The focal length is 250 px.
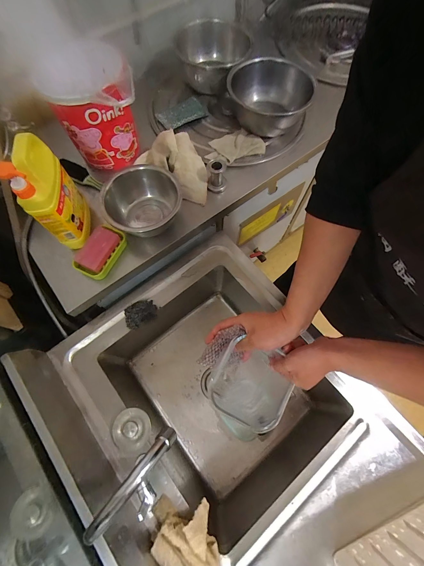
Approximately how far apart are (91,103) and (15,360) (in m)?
0.57

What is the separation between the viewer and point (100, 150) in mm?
669

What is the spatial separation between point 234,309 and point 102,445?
566 mm

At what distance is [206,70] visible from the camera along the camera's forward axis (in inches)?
28.98

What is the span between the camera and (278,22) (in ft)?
2.89

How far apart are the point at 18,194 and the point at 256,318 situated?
47.5 centimetres

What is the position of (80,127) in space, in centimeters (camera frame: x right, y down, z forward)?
(-31.2, -36.7, 60.3)

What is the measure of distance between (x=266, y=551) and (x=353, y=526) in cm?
18.8

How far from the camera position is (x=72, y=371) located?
2.038 feet

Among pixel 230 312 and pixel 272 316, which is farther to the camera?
pixel 230 312

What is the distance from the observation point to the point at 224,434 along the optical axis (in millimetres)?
801

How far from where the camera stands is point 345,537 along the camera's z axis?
0.51m

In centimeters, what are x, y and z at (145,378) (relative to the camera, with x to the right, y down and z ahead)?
(-21.9, 31.5, 84.1)

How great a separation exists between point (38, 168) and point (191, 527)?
738 millimetres

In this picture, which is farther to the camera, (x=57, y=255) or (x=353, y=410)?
(x=57, y=255)

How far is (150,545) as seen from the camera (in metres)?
0.48

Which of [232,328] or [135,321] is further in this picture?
[135,321]

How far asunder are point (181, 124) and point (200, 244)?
377mm

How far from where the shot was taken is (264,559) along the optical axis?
0.49 metres

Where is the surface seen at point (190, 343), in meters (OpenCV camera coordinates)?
(-0.074, 0.211, 0.887)

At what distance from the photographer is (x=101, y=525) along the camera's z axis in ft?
0.91

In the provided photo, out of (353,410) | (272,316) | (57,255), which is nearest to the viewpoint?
(272,316)

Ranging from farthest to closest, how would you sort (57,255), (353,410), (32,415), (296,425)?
(296,425) > (57,255) > (353,410) > (32,415)
